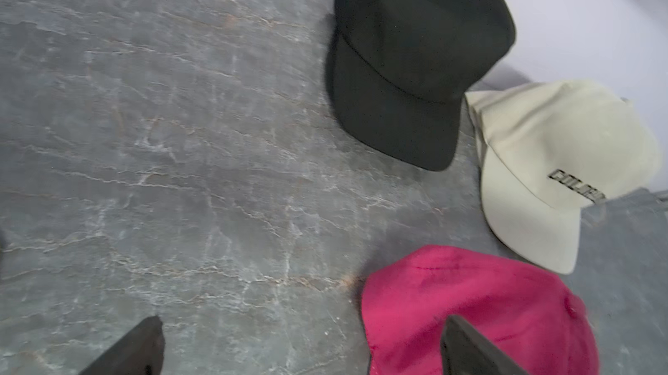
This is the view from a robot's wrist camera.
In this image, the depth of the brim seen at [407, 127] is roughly 31.1 cm.
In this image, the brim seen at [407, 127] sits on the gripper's right.
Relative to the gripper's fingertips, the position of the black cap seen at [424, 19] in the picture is higher.
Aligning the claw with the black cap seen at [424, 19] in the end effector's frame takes 12.9 cm right and 8.9 cm up.
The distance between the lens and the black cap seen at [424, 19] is 28.1 cm.
